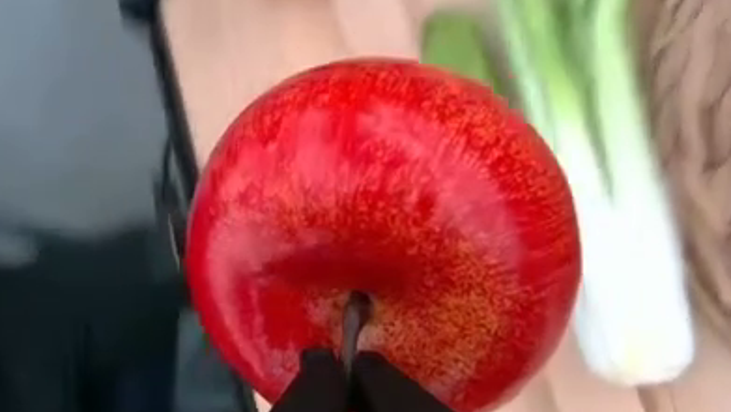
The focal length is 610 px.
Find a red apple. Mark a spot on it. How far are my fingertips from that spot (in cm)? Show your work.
Where the fingertips would meet: at (353, 373), depth ≈ 10.9 cm
Red apple: at (382, 235), depth ≈ 11.3 cm
Forward = object depth − fingertip depth = 11.3 − 10.9 = 0.4 cm
Right of the fingertips ≈ 0.6 cm
Down from the fingertips ≈ -2.5 cm
Total distance = √(forward² + right² + down²) = √(0.4² + 0.6² + (-2.5)²) = 2.6 cm
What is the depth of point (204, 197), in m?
0.128
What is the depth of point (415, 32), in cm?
40.8
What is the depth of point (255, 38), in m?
0.477
